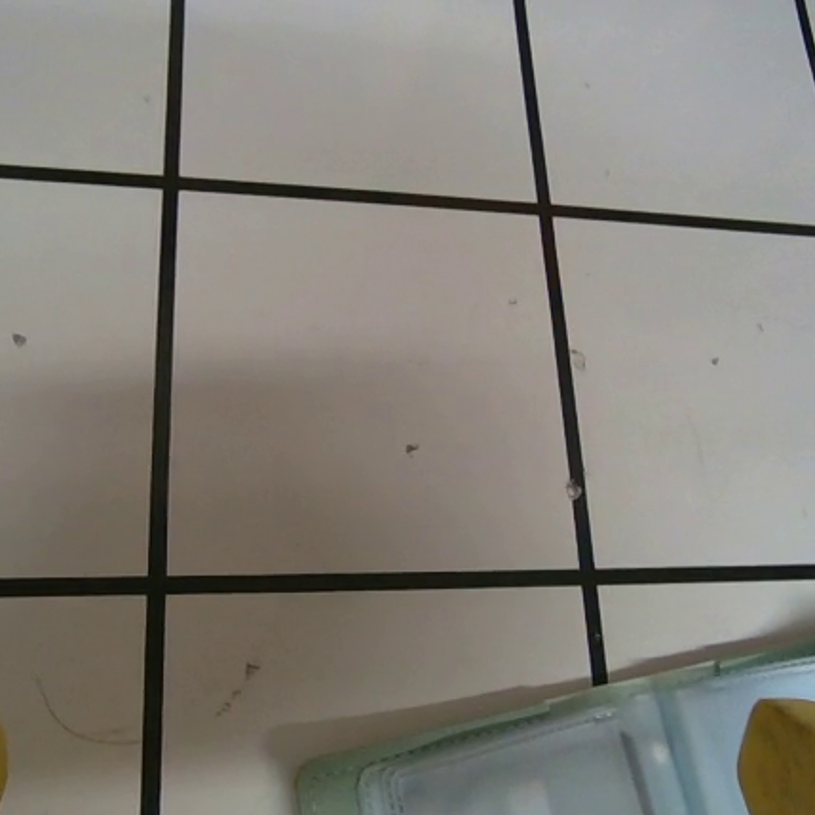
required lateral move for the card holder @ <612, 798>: Right
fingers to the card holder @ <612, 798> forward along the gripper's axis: 5cm
